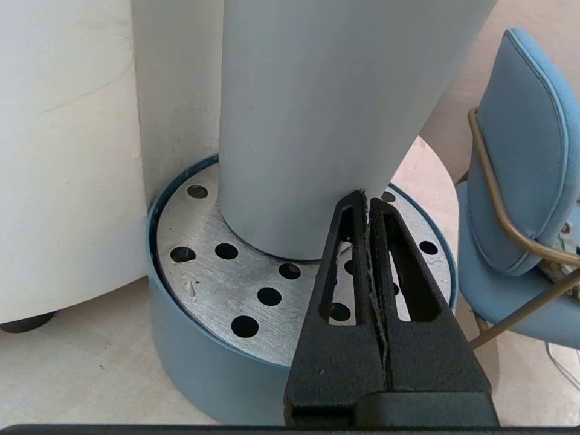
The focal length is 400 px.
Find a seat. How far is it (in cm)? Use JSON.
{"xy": [518, 191], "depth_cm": 63.6}
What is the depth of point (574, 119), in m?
0.531
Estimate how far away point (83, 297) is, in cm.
16.8
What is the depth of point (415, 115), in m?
0.122
